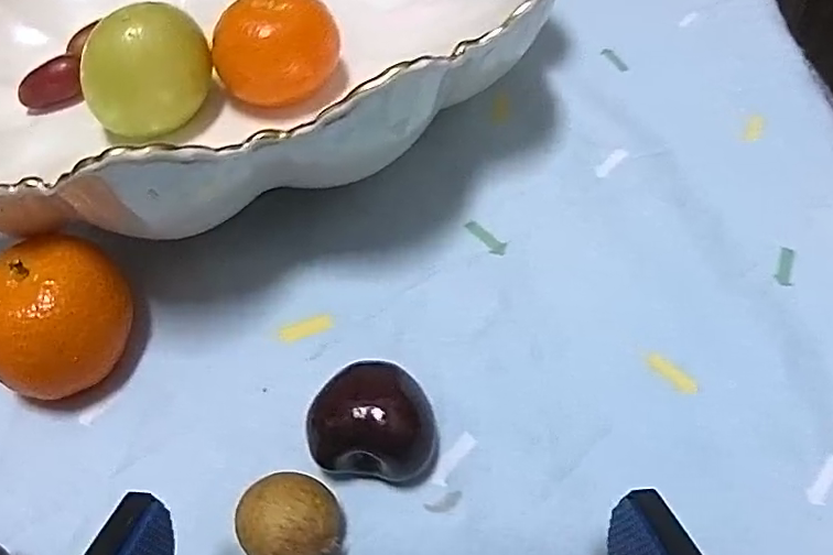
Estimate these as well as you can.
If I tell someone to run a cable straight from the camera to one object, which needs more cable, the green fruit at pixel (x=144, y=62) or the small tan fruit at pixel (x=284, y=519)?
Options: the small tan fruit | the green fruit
the green fruit
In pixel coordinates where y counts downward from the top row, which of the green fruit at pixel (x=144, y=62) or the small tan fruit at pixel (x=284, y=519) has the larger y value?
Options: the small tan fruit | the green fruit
the small tan fruit
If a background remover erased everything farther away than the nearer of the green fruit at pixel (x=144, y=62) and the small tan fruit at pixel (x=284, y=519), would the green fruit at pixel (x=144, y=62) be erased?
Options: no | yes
yes
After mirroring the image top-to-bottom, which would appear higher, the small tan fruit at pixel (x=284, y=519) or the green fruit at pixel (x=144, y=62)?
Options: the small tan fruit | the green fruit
the small tan fruit
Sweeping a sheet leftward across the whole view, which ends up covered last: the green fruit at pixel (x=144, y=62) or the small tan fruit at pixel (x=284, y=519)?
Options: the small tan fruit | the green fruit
the green fruit
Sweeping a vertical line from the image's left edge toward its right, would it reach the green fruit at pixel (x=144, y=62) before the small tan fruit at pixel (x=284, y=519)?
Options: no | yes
yes
